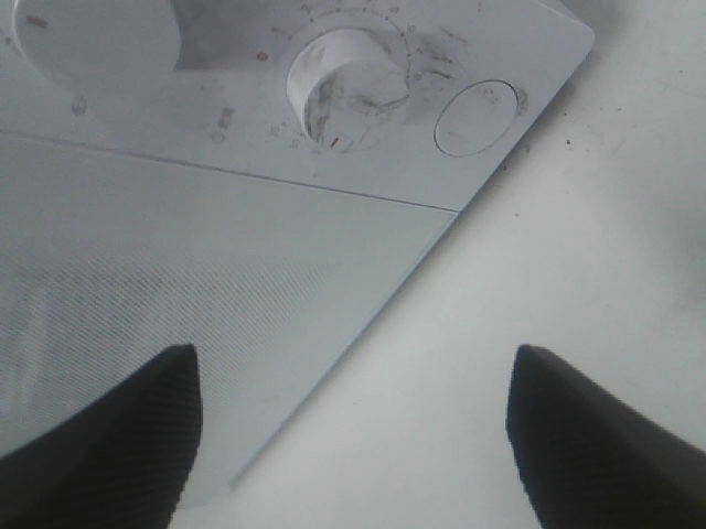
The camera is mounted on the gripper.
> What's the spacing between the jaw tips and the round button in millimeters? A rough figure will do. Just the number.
134
